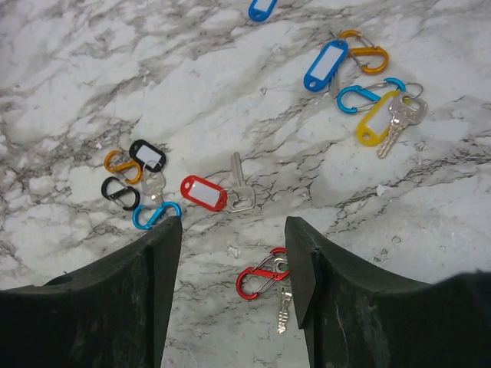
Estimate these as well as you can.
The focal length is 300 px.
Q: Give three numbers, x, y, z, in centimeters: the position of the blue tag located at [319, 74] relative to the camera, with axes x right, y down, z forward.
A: (6.2, -9.4, 25.5)
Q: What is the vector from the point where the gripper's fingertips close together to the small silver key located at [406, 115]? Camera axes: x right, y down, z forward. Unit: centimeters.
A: (12.7, -7.1, 7.6)
